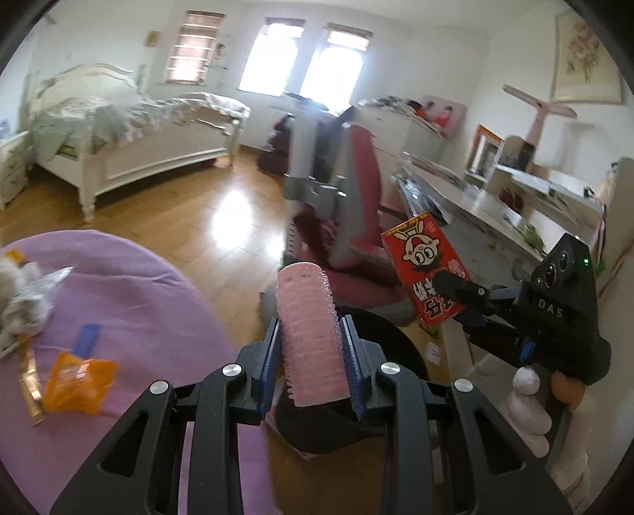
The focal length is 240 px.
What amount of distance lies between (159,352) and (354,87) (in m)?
3.56

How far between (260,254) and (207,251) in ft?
1.04

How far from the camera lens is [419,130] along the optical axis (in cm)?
183.4

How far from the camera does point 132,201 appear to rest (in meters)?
1.40

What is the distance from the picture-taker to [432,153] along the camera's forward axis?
2077mm

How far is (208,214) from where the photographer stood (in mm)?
1581

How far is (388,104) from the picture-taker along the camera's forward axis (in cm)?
199.8

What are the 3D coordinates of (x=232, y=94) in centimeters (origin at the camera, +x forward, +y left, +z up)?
(305.3, 127.1, 272.6)

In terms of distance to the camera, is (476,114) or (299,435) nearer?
(299,435)

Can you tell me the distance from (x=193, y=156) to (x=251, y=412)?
241.9cm

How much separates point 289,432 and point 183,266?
968 mm

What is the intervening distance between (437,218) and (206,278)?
3.352 ft

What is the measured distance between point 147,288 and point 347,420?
12.77 inches

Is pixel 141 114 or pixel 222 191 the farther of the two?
pixel 222 191

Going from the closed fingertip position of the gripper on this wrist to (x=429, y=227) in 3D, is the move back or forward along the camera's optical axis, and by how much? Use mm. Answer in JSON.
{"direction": "forward", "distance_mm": 65}

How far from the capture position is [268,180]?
8.214 feet

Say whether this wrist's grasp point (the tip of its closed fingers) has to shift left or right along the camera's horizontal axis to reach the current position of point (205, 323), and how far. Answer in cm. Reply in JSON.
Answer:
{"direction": "left", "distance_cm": 11.5}

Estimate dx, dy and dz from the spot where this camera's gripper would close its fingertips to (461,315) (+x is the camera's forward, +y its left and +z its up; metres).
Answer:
(0.066, -0.141, -0.012)

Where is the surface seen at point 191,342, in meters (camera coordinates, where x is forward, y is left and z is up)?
(0.218, 0.122, -0.078)

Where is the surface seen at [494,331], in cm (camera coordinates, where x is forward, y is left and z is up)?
(19.2, -18.6, -6.7)

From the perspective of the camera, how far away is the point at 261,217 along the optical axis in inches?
70.24

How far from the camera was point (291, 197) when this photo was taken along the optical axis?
0.72m

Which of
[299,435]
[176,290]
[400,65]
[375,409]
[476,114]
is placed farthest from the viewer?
[400,65]

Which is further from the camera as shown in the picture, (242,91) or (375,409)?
(242,91)

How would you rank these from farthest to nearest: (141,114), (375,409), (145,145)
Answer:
(145,145)
(141,114)
(375,409)

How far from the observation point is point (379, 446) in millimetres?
660

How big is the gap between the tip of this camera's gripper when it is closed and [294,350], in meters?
0.03
